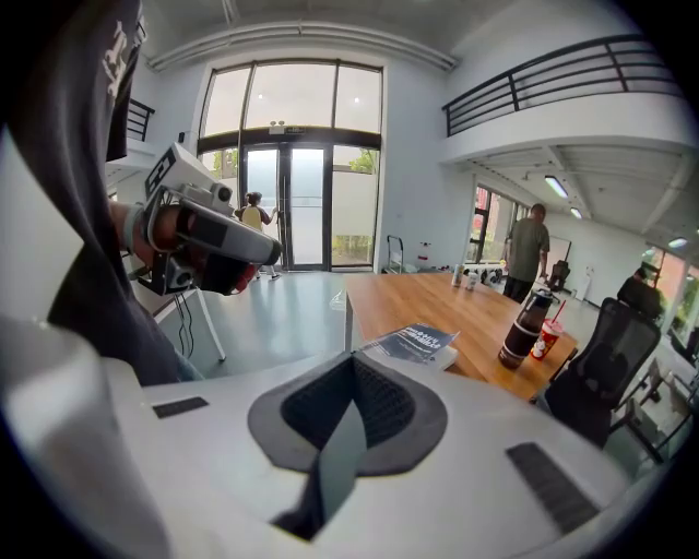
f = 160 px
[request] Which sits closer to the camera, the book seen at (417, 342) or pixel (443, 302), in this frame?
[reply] book seen at (417, 342)
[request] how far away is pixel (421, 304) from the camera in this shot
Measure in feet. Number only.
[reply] 2.5
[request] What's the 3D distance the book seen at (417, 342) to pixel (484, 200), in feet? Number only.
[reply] 16.6
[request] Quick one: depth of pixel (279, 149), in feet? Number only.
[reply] 7.8
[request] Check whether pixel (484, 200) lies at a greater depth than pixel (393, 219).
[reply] Yep.
